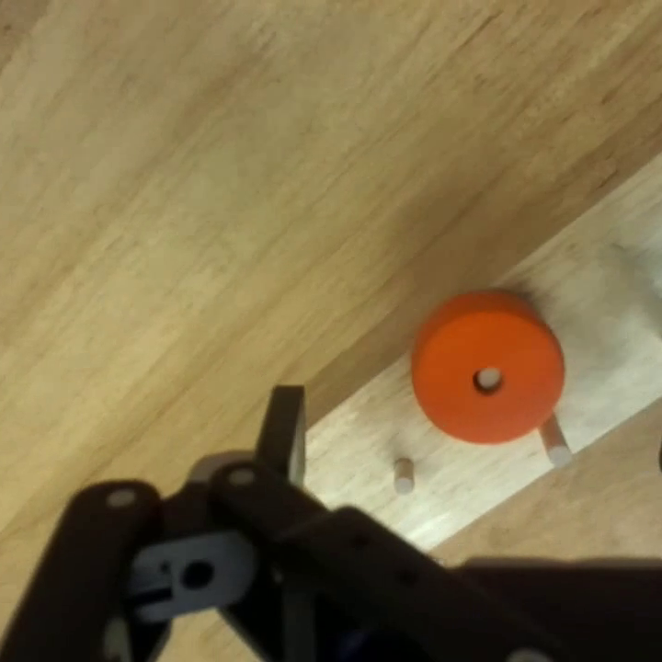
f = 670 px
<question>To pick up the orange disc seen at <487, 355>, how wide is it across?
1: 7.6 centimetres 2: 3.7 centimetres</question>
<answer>2</answer>
